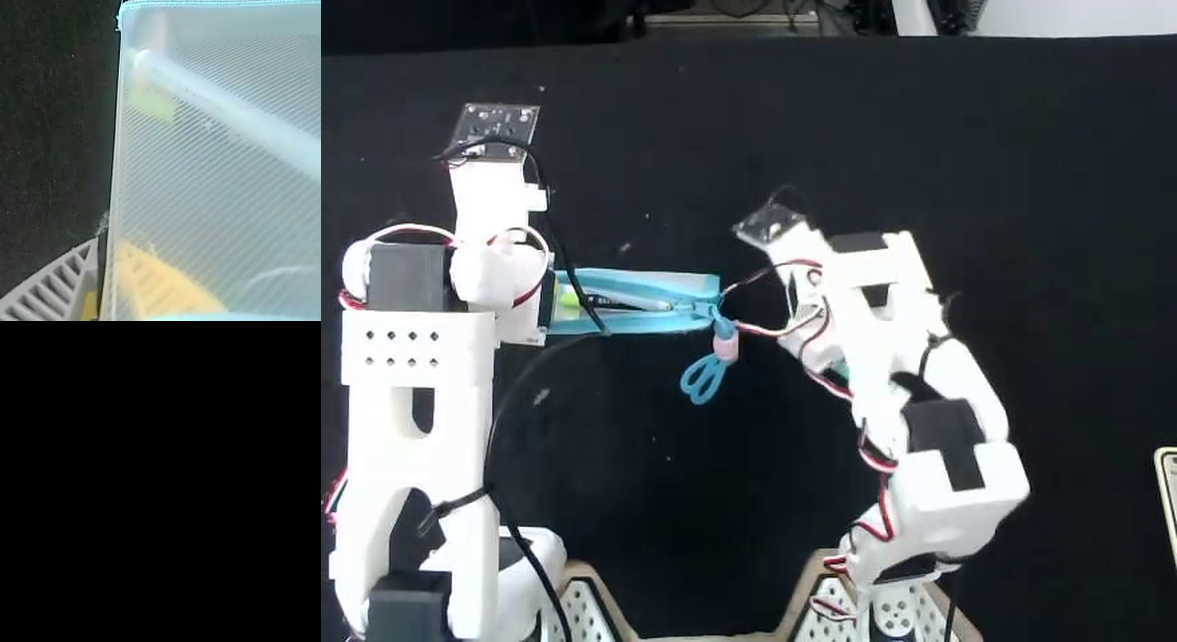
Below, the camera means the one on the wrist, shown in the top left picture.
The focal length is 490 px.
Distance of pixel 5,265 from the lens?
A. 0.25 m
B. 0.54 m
A
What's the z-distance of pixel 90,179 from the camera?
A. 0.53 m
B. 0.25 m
B
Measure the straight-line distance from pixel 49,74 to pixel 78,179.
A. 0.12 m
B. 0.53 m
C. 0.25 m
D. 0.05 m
D
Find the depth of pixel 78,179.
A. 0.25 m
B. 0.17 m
A
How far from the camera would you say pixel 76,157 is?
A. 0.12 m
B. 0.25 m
B
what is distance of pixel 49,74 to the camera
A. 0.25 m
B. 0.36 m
A
